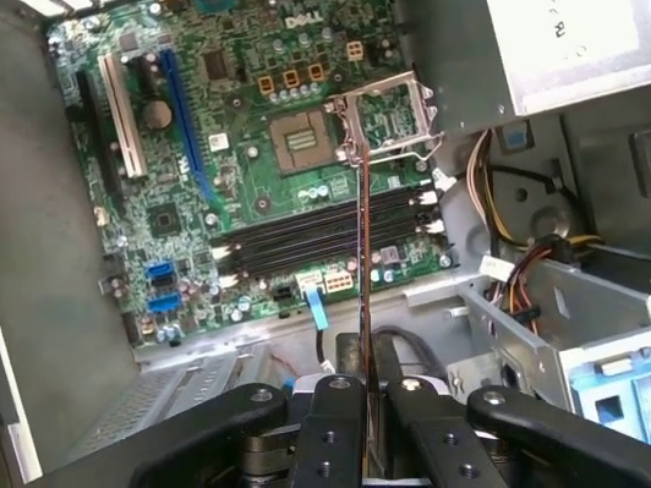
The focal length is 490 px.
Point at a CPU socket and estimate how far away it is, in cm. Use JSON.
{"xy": [307, 140], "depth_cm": 34.8}
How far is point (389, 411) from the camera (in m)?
0.109
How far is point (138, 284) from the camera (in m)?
0.350
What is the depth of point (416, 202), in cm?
34.3
